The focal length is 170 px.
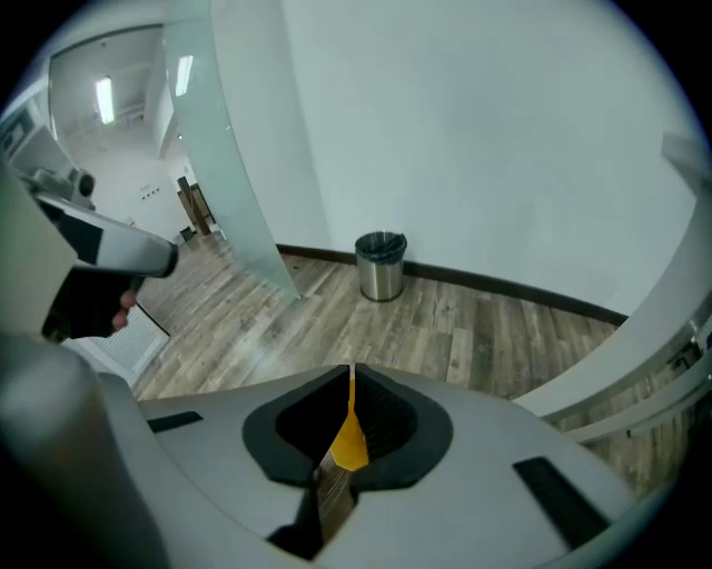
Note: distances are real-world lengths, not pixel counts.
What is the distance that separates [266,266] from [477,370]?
4.029 feet

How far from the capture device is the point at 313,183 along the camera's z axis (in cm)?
90.2

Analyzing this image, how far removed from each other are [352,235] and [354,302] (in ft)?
1.384

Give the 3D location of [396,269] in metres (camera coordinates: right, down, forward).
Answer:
(0.202, -0.056, 0.780)

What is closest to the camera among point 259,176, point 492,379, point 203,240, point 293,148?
point 492,379

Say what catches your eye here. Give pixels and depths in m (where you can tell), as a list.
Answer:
- frosted glass panel (228, 146)
- orange can (349, 441)
- silver bin (383, 269): 0.757 m

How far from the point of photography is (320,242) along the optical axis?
46.51 inches

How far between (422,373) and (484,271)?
63.7 centimetres

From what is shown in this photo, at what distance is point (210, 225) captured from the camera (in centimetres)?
276.0

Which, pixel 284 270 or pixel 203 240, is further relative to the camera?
pixel 203 240

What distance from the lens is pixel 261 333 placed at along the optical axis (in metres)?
0.833

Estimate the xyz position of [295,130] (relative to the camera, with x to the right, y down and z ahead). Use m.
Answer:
(-0.323, -0.833, 0.713)

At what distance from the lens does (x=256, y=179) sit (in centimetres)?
104.3

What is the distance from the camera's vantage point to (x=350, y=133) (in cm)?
64.0

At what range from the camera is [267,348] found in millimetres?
761

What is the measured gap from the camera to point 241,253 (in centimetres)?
111.6

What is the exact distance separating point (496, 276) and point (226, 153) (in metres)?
1.462

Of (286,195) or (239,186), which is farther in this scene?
(286,195)
